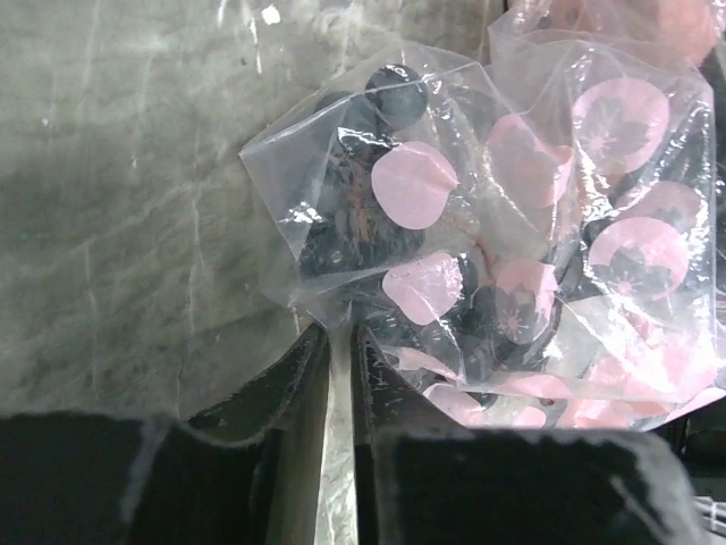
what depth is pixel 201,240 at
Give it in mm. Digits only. 152
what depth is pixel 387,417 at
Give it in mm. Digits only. 79
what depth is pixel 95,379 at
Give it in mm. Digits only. 130
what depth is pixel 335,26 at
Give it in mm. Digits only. 192
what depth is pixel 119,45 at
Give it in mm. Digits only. 131
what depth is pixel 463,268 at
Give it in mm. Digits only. 139
